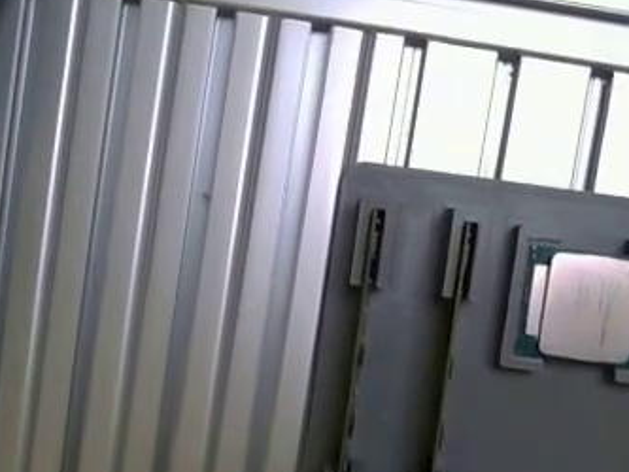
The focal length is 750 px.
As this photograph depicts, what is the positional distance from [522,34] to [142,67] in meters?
0.159

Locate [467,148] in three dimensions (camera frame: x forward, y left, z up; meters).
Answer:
(0.312, -0.064, 0.036)

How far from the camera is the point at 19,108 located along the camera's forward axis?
32.5cm

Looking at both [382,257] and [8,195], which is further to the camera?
[8,195]

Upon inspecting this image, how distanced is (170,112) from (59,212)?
6.4cm

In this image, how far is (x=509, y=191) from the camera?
0.304m

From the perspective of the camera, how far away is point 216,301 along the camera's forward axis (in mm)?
318

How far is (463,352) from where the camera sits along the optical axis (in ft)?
0.995

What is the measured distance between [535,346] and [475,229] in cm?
5.4

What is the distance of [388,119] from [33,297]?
0.168 m

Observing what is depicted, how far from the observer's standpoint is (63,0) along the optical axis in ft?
1.059

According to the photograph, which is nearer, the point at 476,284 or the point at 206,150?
the point at 476,284

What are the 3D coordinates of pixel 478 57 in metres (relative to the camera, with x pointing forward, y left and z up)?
(0.313, -0.069, 0.074)

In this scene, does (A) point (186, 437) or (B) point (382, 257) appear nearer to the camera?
(B) point (382, 257)

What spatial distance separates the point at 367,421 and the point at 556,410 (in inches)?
3.11

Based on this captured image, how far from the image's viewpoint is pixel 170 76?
32.3cm

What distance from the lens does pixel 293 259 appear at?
12.50 inches

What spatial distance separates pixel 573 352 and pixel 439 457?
0.231 feet

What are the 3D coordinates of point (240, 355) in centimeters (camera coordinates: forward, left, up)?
(31.7, 3.1, -5.2)

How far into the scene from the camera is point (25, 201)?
323 millimetres

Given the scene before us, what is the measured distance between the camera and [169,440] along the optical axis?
0.318 meters
